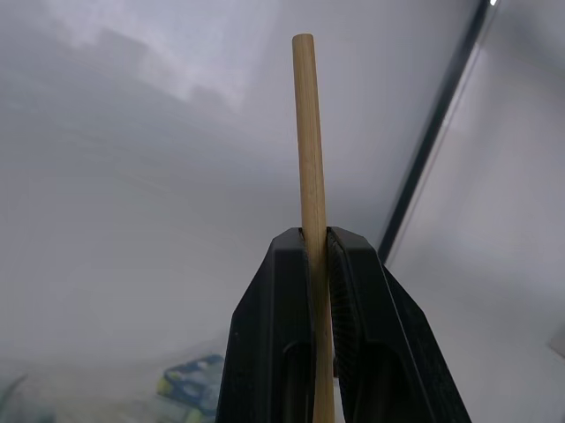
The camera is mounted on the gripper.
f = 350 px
(1) Tell me the distance between the camera and the point at (287, 264). A rough figure will do. Tell me briefly.
Solution: 7 centimetres from the camera.
(2) Estimate depth: the point at (393, 296). A rough figure will do. Tell me briefly.
Solution: 7 centimetres.
(3) Tell me how far into the scene the point at (407, 295) sits, measured from the camera. A rough figure will do. Tell me briefly.
Solution: 7 centimetres, roughly.
(4) Estimate depth: the point at (384, 332). A rough figure will do. Tell me briefly.
Solution: Estimated at 6 centimetres.
(5) What's the depth to the point at (360, 382)? A rough figure will do. Tell me briefly.
Solution: Close to 6 centimetres.
(6) Taking depth into account, what's the distance between the point at (393, 296) and the point at (384, 332)? A rough figure will do. Tell me briefly.
Solution: roughly 1 centimetre
